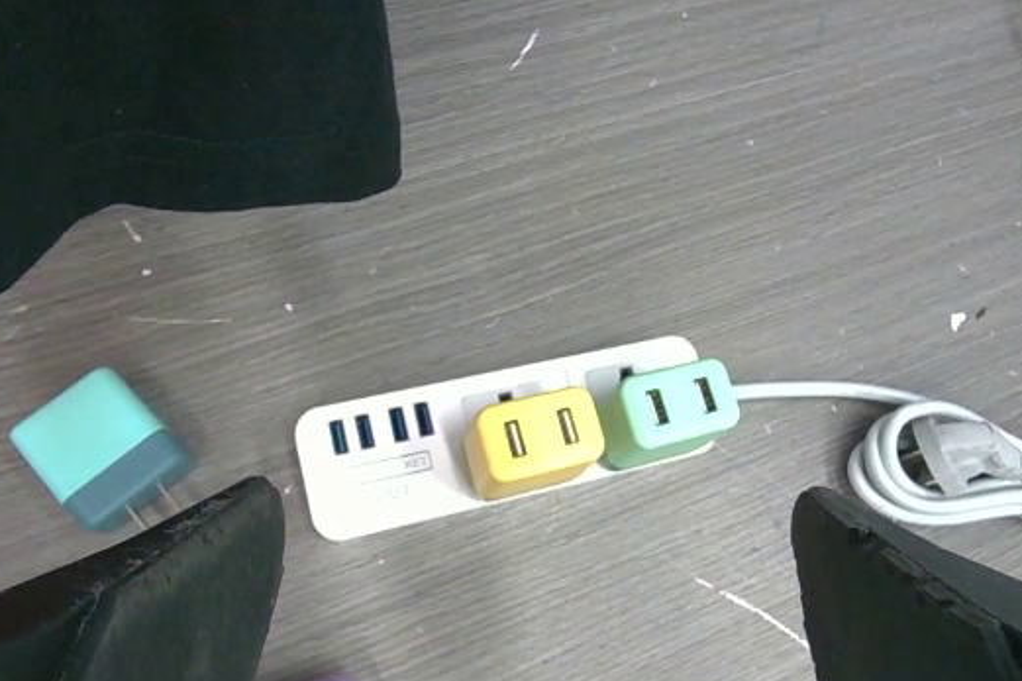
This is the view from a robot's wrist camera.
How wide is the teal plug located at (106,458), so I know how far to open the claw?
1.9 in
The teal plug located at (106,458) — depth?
11.4 in
